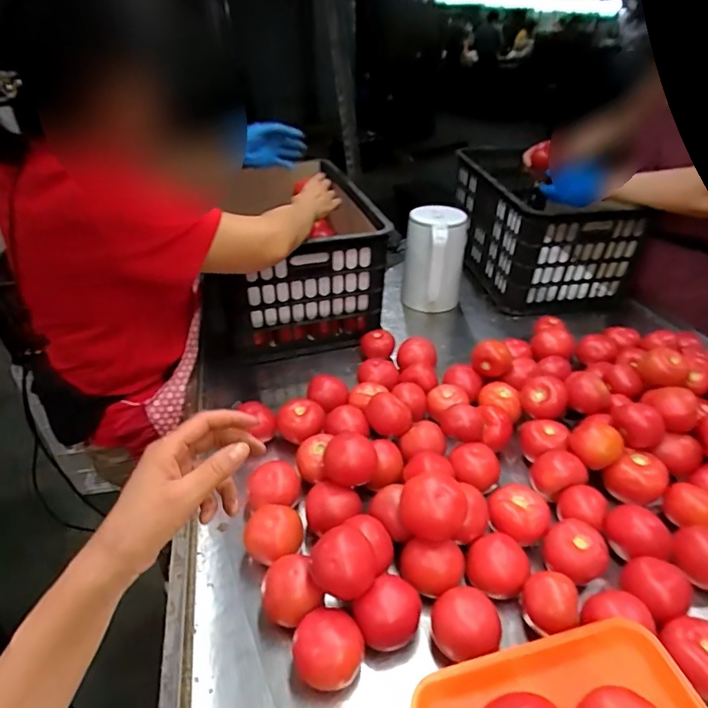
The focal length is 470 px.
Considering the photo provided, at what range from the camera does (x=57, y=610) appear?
0.300m

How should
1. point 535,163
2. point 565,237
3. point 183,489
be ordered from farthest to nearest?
point 535,163
point 565,237
point 183,489

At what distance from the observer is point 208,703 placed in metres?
0.478

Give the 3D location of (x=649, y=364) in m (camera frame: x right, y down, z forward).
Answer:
(0.485, 0.017, 0.769)

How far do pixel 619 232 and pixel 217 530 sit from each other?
997 millimetres

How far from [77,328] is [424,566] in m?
0.617

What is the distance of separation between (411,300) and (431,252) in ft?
0.500

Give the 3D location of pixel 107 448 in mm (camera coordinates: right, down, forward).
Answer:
(-453, 174, 862)

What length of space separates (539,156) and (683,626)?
1033 millimetres

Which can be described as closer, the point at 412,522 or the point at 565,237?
the point at 412,522

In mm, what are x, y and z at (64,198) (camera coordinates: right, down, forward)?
(-358, -193, 580)

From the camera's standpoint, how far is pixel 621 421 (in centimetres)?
69.5

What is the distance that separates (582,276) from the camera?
3.643 feet

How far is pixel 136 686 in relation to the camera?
1335 millimetres

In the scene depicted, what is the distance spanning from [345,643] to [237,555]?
0.204m

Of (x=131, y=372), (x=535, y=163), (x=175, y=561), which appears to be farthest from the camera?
(x=535, y=163)

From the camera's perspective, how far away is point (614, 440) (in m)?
0.671

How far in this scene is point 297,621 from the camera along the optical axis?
51.8 centimetres

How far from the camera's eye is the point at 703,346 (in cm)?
94.0

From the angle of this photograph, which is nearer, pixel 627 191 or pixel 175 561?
pixel 175 561

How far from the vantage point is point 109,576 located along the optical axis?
304 mm

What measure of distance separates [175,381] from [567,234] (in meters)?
0.855
